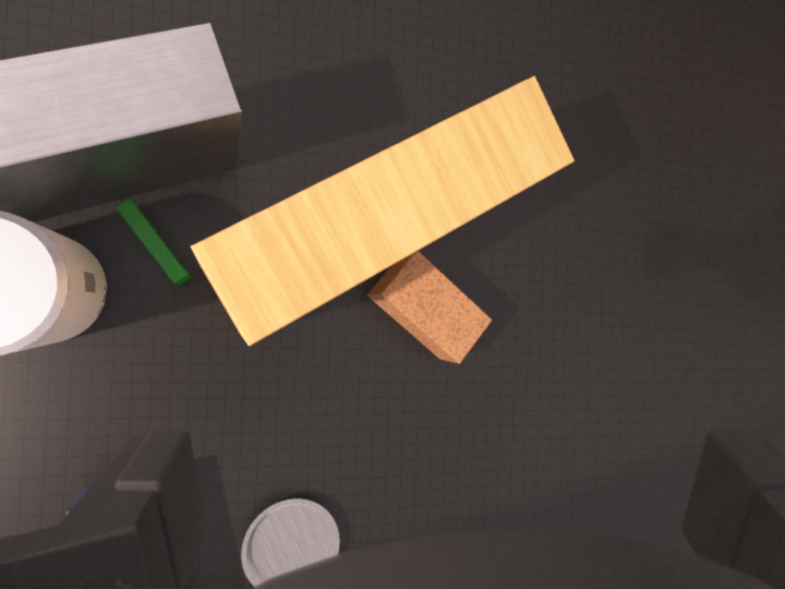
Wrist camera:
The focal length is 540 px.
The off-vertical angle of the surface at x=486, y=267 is 90 deg.
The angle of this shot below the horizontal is 72 deg.
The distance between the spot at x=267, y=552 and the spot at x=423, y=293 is 23 centimeters.
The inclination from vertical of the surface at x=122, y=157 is 0 deg.
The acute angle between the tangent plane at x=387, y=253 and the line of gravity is 90 deg.
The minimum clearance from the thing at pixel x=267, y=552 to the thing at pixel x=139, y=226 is 18 centimeters.
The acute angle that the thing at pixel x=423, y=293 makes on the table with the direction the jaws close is 40 deg.
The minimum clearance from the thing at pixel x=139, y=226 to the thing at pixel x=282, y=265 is 1 centimeter.
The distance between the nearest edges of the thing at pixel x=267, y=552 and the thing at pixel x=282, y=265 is 13 centimeters.
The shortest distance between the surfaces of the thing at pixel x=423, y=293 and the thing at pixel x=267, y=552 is 15 centimeters.
